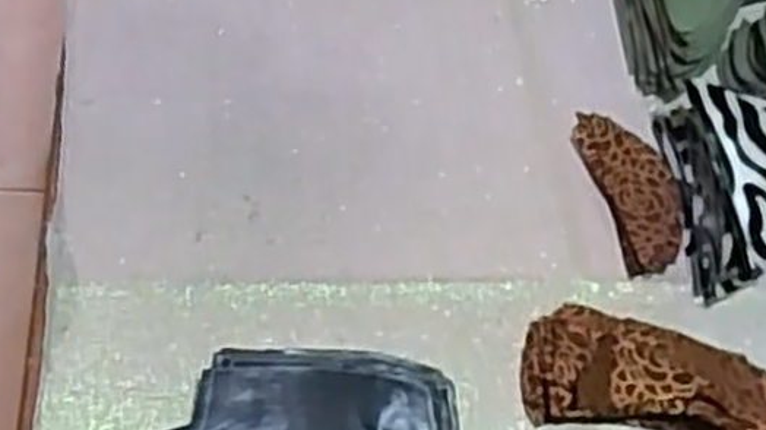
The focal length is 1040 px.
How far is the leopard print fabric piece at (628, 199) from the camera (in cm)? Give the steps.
Endpoints: (593, 113), (661, 273)
Real span: about 11.2 cm
Span in pixels = sqrt((661 - 593)^2 + (273 - 113)^2) = 174 px
Distance = focal length * real span / span in pixels = 1040 * 11.2 / 174 = 66.9 cm
